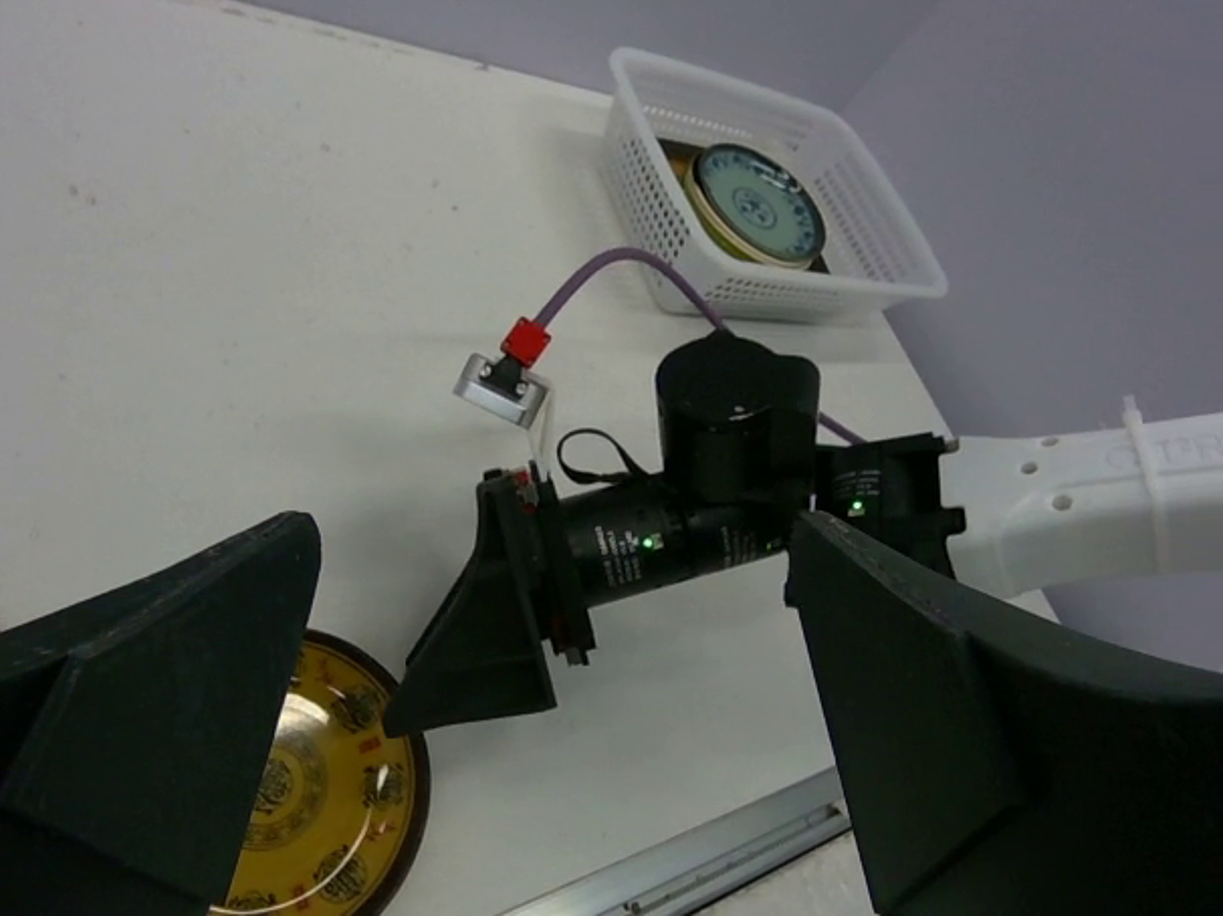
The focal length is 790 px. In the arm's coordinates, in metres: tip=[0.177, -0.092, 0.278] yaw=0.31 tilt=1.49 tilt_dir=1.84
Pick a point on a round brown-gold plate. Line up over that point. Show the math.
Round brown-gold plate: pixel (342, 779)
Where the gripper would land: (272, 791)
Gap right in the image ≈ 0.031 m
Gap up in the image ≈ 0.007 m
Image right, in the arm's axes = (cos(yaw), sin(yaw)) = (cos(0.31), sin(0.31)) = (0.952, 0.305)
Image up, in the arm's axes = (-sin(yaw), cos(yaw)) = (-0.305, 0.952)
Move = gap right × image right + gap up × image up = 0.031 × (0.952, 0.305) + 0.007 × (-0.305, 0.952) = (0.027, 0.016) m
New position = tip + move = (0.177, -0.092) + (0.027, 0.016) = (0.204, -0.076) m
Distance to move = √(0.027² + 0.016²) = 0.031 m
Lined up to begin with (within 0.02 m)? 0.031 ≥ 0.02, so no
